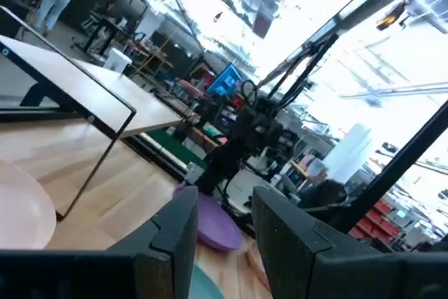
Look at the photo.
Along the tool's pointing axis, how far past the tip is the teal plate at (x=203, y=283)?
[a] 11.2 cm [b] 22.7 cm [c] 15.9 cm
[b] 22.7 cm
alignment move for the teal plate?
[a] left by 1.2 cm, down by 28.1 cm [b] left by 1.2 cm, up by 28.1 cm
[a] left by 1.2 cm, down by 28.1 cm
